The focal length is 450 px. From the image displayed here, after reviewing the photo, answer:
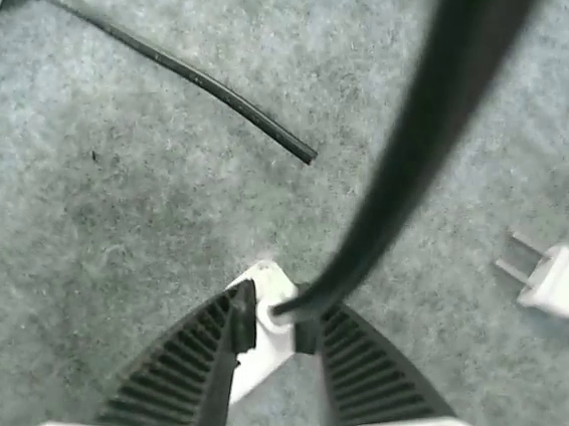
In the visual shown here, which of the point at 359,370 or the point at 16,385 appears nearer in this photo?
the point at 359,370

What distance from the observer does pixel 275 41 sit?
0.158m

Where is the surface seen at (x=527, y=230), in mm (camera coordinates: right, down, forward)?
(85, 6, 157)

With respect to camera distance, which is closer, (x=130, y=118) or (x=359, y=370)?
(x=359, y=370)

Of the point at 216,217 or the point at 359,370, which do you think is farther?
the point at 216,217

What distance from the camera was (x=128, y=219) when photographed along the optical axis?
155 millimetres

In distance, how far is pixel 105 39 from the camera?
156 mm

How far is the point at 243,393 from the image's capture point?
0.150 metres

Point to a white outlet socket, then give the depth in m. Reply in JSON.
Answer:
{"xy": [267, 322], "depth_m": 0.135}

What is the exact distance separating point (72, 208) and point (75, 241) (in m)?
0.011

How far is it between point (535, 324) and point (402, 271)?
50mm

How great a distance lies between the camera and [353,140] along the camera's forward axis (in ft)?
0.515

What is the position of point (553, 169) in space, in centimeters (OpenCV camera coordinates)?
(9.5, -1.5, 15.8)

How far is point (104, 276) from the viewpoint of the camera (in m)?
0.154

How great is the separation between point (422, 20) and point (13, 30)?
141 millimetres

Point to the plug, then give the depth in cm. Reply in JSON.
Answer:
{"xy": [560, 280], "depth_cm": 14.4}

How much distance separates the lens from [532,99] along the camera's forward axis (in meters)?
0.159

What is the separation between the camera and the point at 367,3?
159 millimetres
